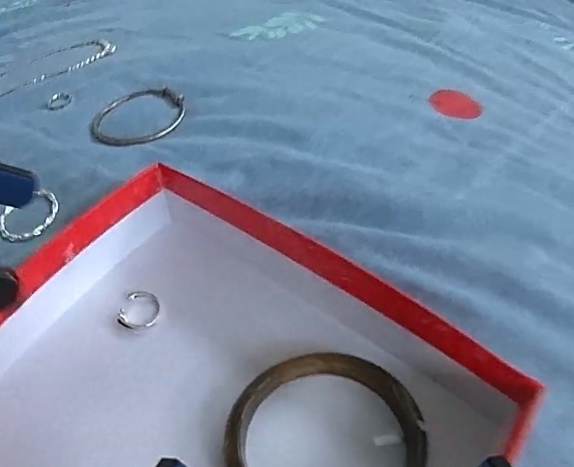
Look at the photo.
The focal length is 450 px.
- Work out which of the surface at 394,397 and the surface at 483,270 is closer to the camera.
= surface at 394,397
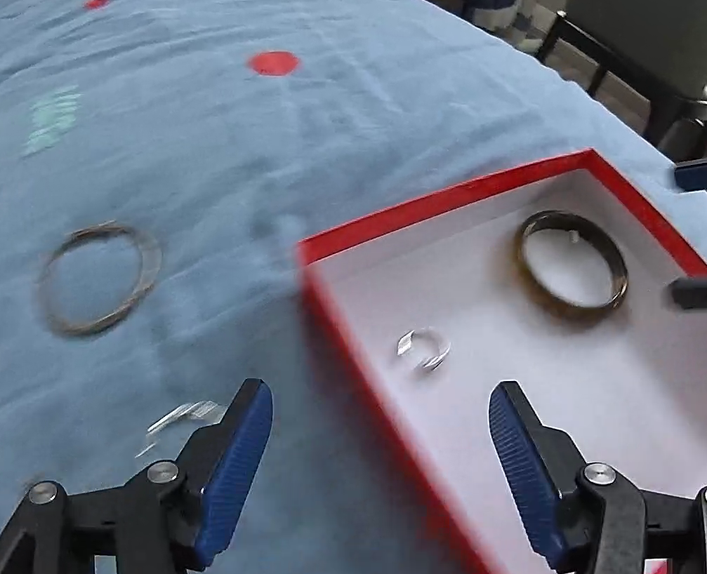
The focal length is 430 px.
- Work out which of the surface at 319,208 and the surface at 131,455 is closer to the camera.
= surface at 131,455
